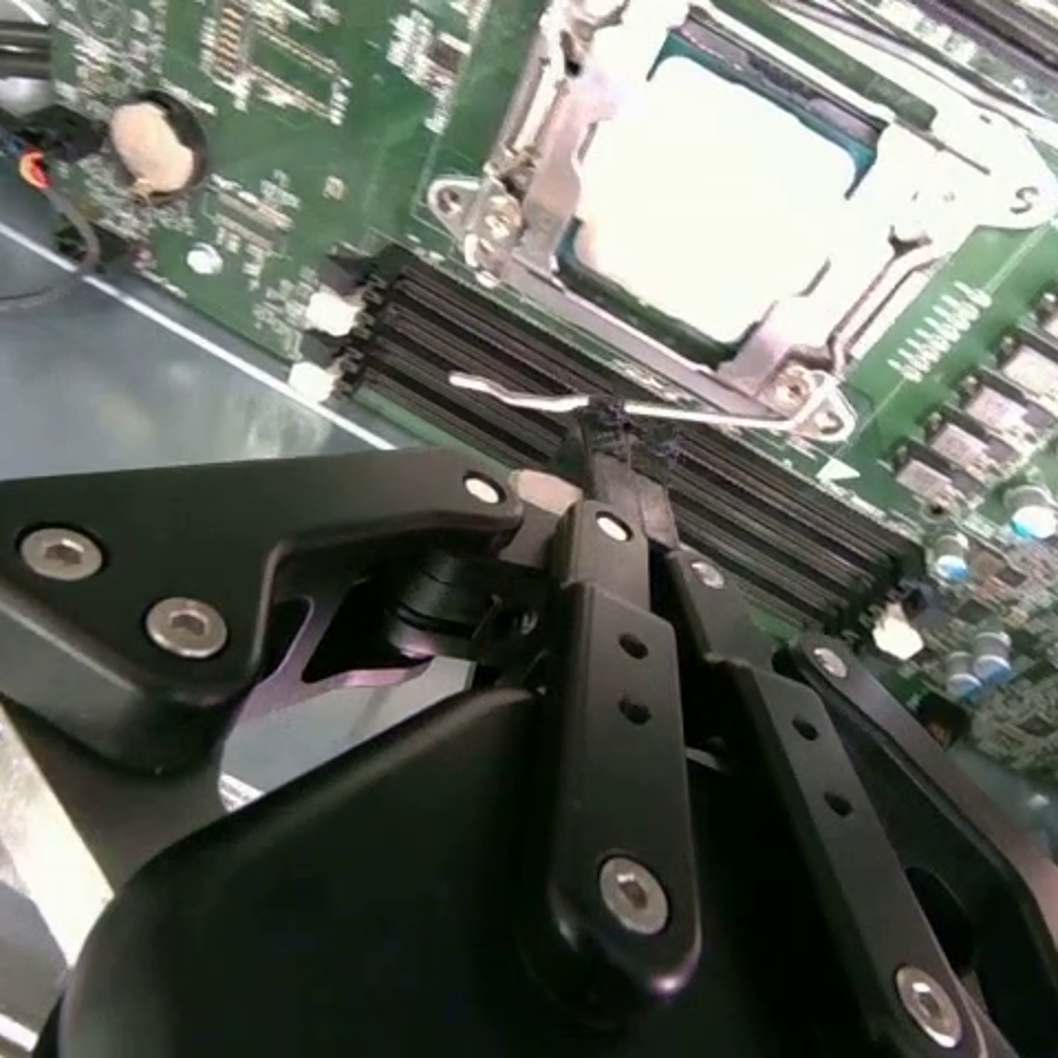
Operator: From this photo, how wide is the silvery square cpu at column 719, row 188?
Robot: Around 5 cm.
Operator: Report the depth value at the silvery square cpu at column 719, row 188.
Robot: Around 16 cm.
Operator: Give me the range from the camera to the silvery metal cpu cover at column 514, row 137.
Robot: Around 17 cm.
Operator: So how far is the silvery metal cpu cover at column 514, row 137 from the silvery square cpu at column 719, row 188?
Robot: Around 4 cm.
